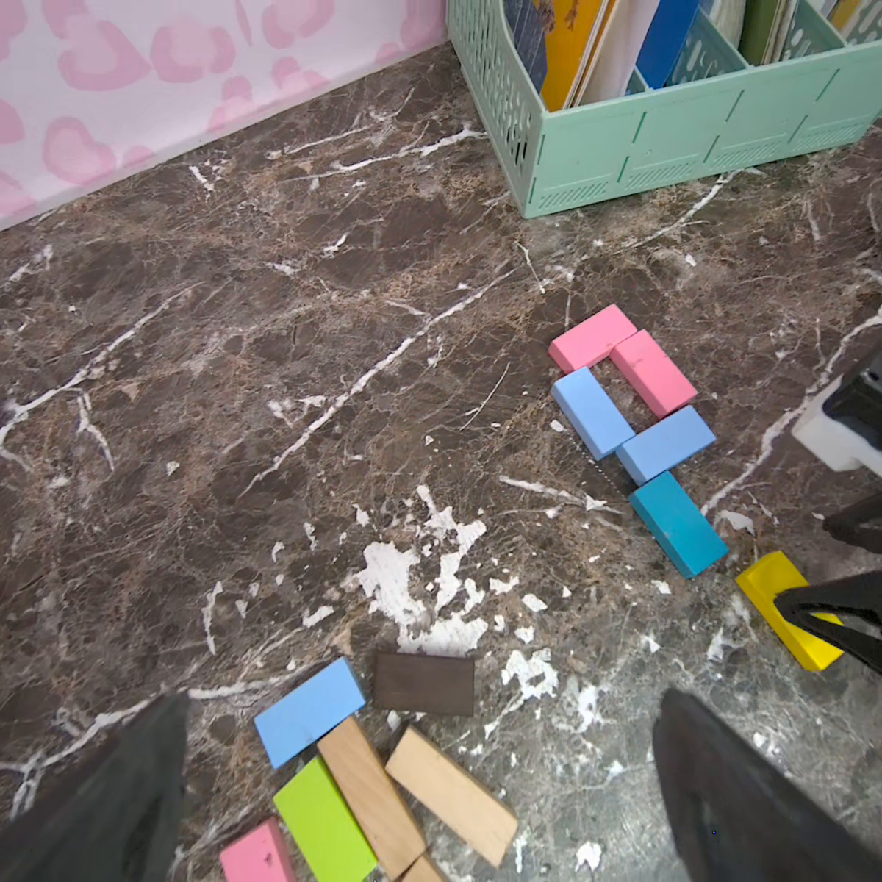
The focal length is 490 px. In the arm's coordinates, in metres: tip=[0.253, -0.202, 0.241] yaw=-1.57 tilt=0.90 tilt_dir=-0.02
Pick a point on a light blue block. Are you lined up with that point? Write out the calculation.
Light blue block: at (326, 700)
Spot straight below the gripper: (416, 694)
Offset right in the image ≈ -0.053 m
Offset up in the image ≈ -0.002 m
Image right, in the arm's axes = (cos(yaw), sin(yaw)) = (cos(-1.57), sin(-1.57)) = (0.001, -1.000)
Image up, in the arm's axes = (-sin(yaw), cos(yaw)) = (1.000, 0.001)
Move = offset right × image right + offset up × image up = -0.053 × (0.001, -1.000) + (-0.002) × (1.000, 0.001) = (-0.002, 0.053) m
Goal = tip + move = (0.253, -0.202) + (-0.002, 0.053) = (0.251, -0.149) m
Distance to move = √((-0.002)² + 0.053²) = 0.053 m
Lined up (within 0.02 m)? 0.053 ≥ 0.02, so no
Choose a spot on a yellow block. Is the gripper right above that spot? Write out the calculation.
Yellow block: at (772, 574)
Spot straight below the gripper: (416, 694)
Offset right in the image ≈ 0.229 m
Offset up in the image ≈ 0.063 m
Image right, in the arm's axes = (cos(yaw), sin(yaw)) = (cos(-1.57), sin(-1.57)) = (0.001, -1.000)
Image up, in the arm's axes = (-sin(yaw), cos(yaw)) = (1.000, 0.001)
Move = offset right × image right + offset up × image up = 0.229 × (0.001, -1.000) + 0.063 × (1.000, 0.001) = (0.063, -0.229) m
Goal = tip + move = (0.253, -0.202) + (0.063, -0.229) = (0.316, -0.431) m
Distance to move = √(0.063² + (-0.229)²) = 0.238 m
Lined up (within 0.02 m)? 0.238 ≥ 0.02, so no
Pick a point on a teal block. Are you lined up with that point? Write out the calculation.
Teal block: at (664, 506)
Spot straight below the gripper: (416, 694)
Offset right in the image ≈ 0.166 m
Offset up in the image ≈ 0.105 m
Image right, in the arm's axes = (cos(yaw), sin(yaw)) = (cos(-1.57), sin(-1.57)) = (0.001, -1.000)
Image up, in the arm's axes = (-sin(yaw), cos(yaw)) = (1.000, 0.001)
Move = offset right × image right + offset up × image up = 0.166 × (0.001, -1.000) + 0.105 × (1.000, 0.001) = (0.105, -0.166) m
Goal = tip + move = (0.253, -0.202) + (0.105, -0.166) = (0.358, -0.368) m
Distance to move = √(0.105² + (-0.166)²) = 0.196 m
Lined up (within 0.02 m)? 0.196 ≥ 0.02, so no
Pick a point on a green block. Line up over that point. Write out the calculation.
Green block: at (312, 806)
Spot straight below the gripper: (416, 694)
Offset right in the image ≈ -0.058 m
Offset up in the image ≈ -0.052 m
Image right, in the arm's axes = (cos(yaw), sin(yaw)) = (cos(-1.57), sin(-1.57)) = (0.001, -1.000)
Image up, in the arm's axes = (-sin(yaw), cos(yaw)) = (1.000, 0.001)
Move = offset right × image right + offset up × image up = -0.058 × (0.001, -1.000) + (-0.052) × (1.000, 0.001) = (-0.052, 0.058) m
Goal = tip + move = (0.253, -0.202) + (-0.052, 0.058) = (0.201, -0.144) m
Distance to move = √((-0.052)² + 0.058²) = 0.078 m
Already lined up (within 0.02 m)? 0.078 ≥ 0.02, so no
